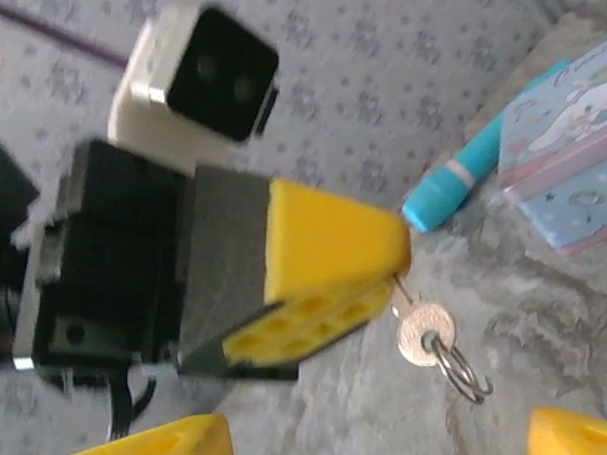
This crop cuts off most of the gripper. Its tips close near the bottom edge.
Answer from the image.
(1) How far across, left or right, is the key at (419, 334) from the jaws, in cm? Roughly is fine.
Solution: right 1 centimetre
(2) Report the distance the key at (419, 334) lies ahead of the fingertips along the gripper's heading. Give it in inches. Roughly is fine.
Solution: approximately 2 inches
